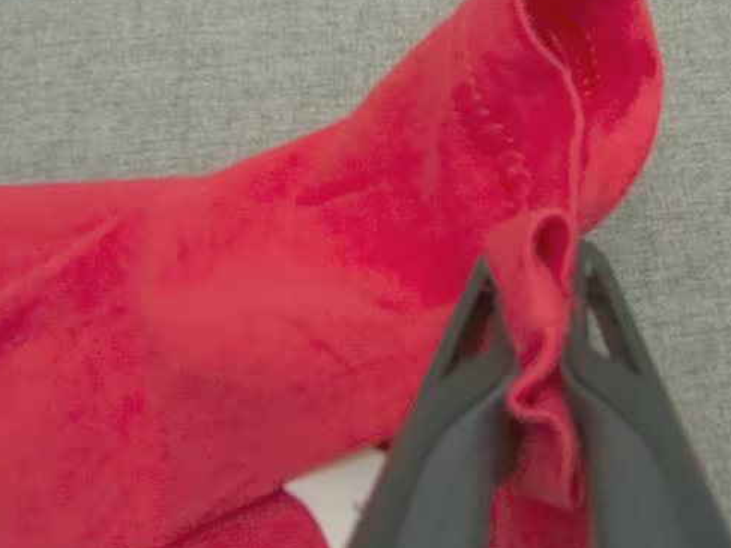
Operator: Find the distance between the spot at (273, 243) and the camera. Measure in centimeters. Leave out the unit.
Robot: 15.2
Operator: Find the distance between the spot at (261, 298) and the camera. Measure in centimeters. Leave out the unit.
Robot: 14.3
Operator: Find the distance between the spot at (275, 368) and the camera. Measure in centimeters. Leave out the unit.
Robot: 13.4
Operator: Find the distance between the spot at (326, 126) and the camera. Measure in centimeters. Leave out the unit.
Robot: 15.8
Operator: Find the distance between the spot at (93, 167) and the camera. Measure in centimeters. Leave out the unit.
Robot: 17.3
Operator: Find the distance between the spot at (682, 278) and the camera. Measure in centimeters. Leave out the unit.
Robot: 14.4
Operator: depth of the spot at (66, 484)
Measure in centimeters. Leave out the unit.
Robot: 14.0
